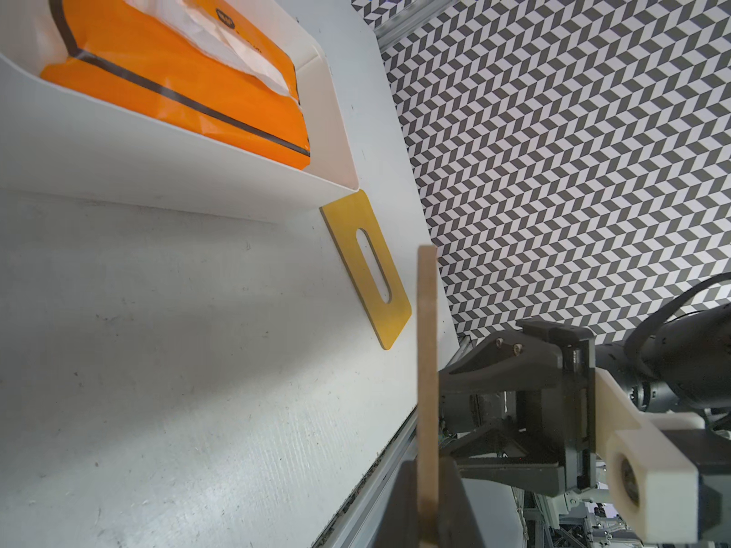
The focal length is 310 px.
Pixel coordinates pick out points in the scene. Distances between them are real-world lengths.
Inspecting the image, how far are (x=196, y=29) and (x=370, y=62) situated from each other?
58.3 cm

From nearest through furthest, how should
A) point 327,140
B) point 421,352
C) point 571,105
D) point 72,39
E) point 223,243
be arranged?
point 421,352, point 72,39, point 223,243, point 327,140, point 571,105

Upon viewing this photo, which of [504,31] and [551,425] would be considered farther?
[504,31]

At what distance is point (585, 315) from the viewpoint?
0.662 m

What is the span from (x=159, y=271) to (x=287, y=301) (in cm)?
11.0

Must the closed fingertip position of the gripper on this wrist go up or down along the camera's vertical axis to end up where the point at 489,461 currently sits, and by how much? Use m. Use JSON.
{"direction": "down", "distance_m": 0.048}

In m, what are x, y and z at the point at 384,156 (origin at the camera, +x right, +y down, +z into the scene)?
(0.044, -0.215, 0.625)

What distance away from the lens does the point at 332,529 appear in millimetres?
285

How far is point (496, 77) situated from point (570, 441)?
0.757 metres

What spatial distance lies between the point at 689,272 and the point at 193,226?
86.7 cm

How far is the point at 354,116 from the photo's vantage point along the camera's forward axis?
56.3 centimetres

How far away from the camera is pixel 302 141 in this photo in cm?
27.4

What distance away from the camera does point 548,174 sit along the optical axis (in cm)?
66.2

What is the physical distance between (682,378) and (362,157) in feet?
1.647

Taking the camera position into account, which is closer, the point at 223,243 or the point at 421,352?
the point at 421,352

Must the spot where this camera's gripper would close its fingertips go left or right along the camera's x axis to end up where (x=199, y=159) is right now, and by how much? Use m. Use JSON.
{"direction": "left", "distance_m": 0.104}

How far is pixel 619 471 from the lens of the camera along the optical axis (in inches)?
4.58

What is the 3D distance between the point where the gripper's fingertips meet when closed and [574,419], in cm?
13.1

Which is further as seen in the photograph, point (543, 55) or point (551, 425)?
point (543, 55)

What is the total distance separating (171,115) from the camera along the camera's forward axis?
0.618 ft

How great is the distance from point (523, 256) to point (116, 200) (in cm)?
73.3

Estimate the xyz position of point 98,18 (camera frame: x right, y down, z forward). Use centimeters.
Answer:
(-11.8, -10.7, 16.9)

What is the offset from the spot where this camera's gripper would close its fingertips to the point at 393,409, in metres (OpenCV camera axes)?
(0.026, 0.123, 0.328)

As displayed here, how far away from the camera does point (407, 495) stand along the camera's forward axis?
71 mm

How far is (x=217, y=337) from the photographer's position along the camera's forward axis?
25.3 centimetres

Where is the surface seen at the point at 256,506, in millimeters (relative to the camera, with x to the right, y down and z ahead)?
(-81, 164, 235)

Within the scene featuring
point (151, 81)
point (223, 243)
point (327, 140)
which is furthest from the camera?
point (327, 140)
